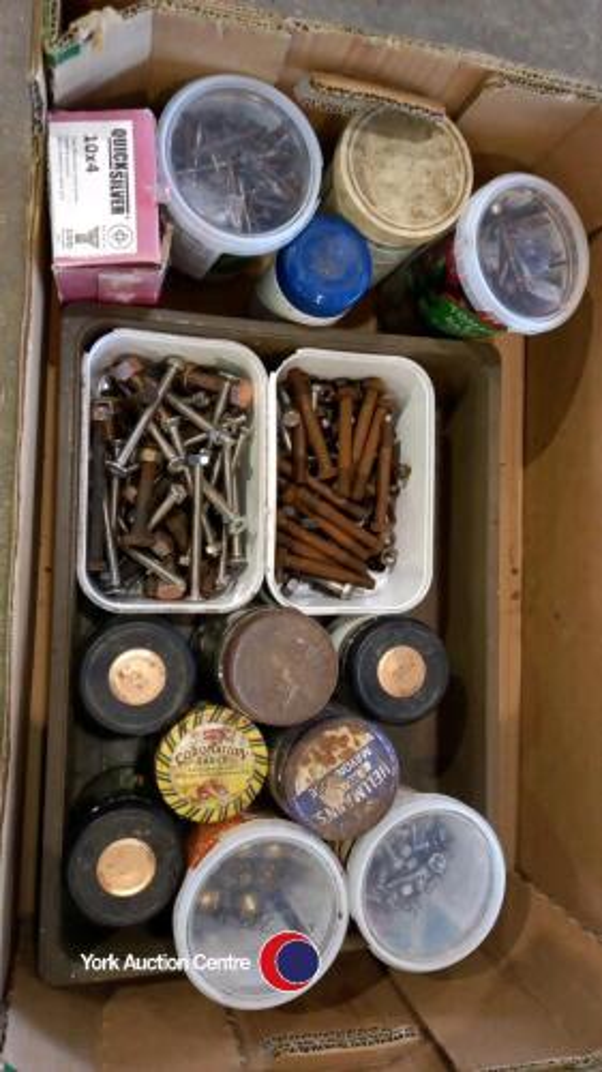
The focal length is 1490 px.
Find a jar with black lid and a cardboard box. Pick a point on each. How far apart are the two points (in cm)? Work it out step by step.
Jar with black lid: pixel (123, 850), depth ≈ 94.7 cm
Cardboard box: pixel (103, 206), depth ≈ 89.7 cm
Offset in the image plane ≈ 39.8 cm
Depth offset = 94.7 − 89.7 = 5.0 cm
Total distance = √(offset in the image plane² + depth offset²) = √(39.8² + 5.0²) = 40.1 cm
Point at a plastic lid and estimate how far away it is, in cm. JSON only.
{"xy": [262, 916], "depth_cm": 95.4}
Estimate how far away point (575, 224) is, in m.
1.003
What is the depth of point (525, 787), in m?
1.110
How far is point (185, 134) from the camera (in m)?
0.947
